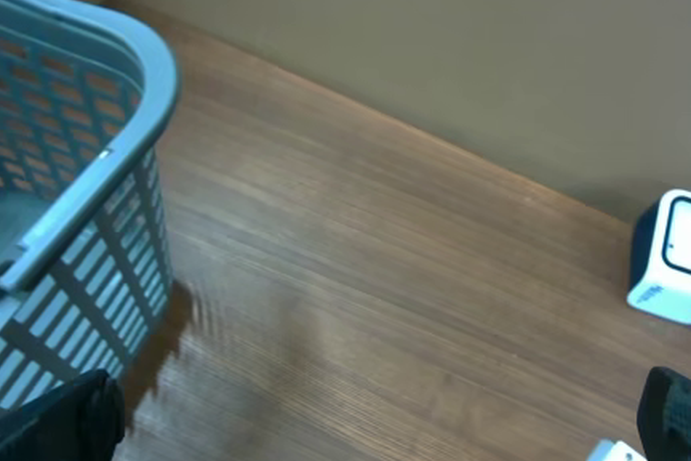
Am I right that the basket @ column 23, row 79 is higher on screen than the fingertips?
yes
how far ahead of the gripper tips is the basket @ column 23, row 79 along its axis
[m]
0.305 metres
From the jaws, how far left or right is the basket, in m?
0.259 metres left
